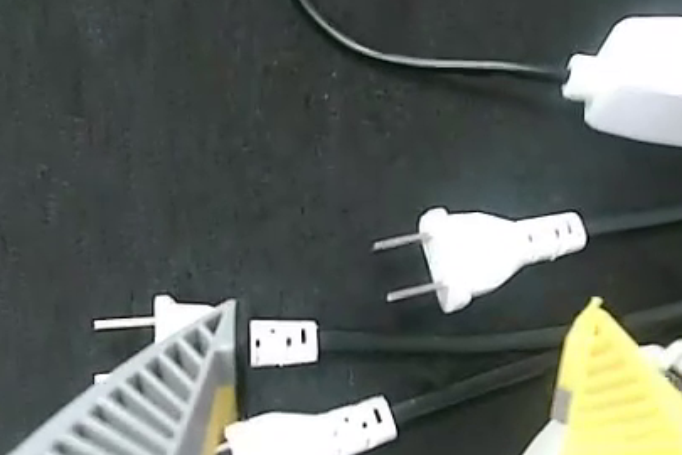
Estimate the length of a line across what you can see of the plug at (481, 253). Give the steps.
Actual span ≈ 1.9 cm
Edges: (462, 214), (497, 287)
Span in the image = sqrt((497 - 462)^2 + (287 - 214)^2) = 81 px
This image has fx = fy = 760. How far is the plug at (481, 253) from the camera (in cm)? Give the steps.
Depth = focal length * actual span / span in the image = 760 * 1.9 / 81 = 17.8 cm
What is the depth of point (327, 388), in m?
0.181
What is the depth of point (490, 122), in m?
0.200
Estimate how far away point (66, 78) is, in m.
0.205
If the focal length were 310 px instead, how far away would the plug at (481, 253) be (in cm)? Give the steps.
Depth = focal length * actual span / span in the image = 310 * 1.9 / 81 = 7.3 cm
